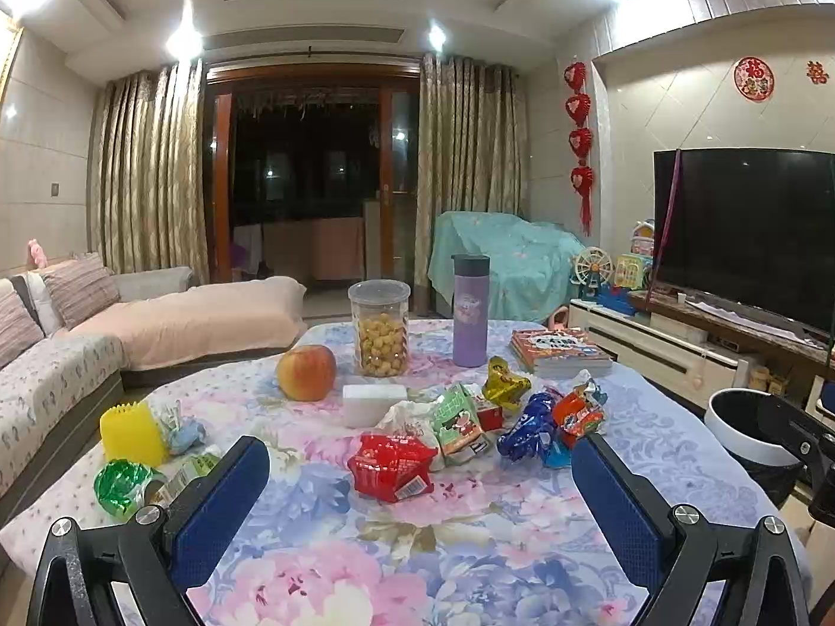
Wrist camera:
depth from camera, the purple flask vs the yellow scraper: farther
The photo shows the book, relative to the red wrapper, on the right.
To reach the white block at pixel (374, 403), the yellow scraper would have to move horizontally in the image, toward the right.
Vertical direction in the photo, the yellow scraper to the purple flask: up.
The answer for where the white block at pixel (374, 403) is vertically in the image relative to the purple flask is down.
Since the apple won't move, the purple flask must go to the left in the image to meet it.
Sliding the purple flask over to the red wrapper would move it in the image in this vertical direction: down.
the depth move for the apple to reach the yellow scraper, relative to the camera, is closer
